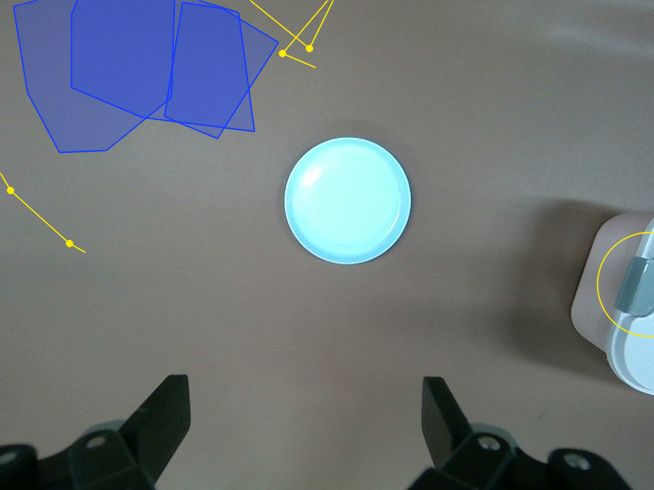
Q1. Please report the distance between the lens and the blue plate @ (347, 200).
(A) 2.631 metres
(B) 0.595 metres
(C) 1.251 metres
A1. B

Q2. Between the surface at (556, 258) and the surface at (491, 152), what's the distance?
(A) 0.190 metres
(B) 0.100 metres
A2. A

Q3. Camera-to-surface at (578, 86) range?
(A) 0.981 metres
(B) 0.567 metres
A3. B

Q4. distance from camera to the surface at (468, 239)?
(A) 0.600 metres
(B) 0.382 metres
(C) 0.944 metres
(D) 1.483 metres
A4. A

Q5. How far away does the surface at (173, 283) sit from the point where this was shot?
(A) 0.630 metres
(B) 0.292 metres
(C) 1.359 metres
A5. A

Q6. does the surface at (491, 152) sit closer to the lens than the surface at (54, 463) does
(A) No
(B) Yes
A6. A

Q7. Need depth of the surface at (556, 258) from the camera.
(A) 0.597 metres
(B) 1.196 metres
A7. A

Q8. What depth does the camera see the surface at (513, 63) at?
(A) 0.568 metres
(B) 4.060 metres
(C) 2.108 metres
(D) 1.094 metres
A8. A

